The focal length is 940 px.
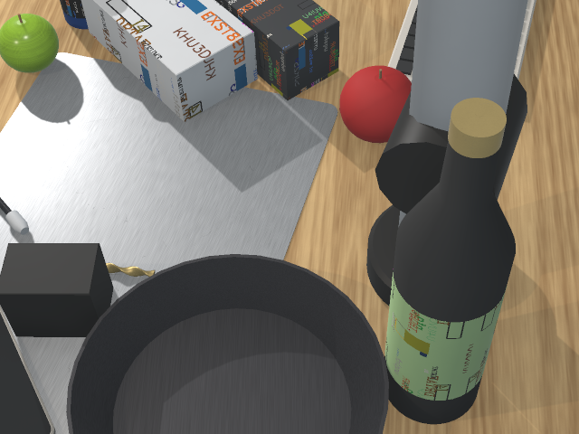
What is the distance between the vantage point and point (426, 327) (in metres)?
0.624

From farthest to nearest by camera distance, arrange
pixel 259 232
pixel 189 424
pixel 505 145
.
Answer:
1. pixel 259 232
2. pixel 189 424
3. pixel 505 145

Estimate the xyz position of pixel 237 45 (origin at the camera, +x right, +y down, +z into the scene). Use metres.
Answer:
(-0.050, -0.166, 0.913)

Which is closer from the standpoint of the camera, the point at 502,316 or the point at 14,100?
the point at 502,316

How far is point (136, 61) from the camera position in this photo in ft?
3.117

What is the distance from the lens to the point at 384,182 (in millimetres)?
679

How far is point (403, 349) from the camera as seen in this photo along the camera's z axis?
0.664 m

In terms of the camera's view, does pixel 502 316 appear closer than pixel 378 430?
No

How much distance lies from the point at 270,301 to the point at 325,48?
0.928 ft

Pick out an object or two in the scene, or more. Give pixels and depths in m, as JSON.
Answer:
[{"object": "box", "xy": [54, 288], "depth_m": 0.736}]

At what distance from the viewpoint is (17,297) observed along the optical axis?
2.418ft

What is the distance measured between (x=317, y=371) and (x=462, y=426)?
12.1 centimetres

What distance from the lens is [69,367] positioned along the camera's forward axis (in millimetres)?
767

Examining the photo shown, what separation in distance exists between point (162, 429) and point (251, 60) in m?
0.390

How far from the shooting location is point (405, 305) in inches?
24.54

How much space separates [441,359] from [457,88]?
0.186m

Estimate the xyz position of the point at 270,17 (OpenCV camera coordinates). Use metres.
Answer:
(-0.019, -0.195, 0.923)

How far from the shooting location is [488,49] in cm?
57.7
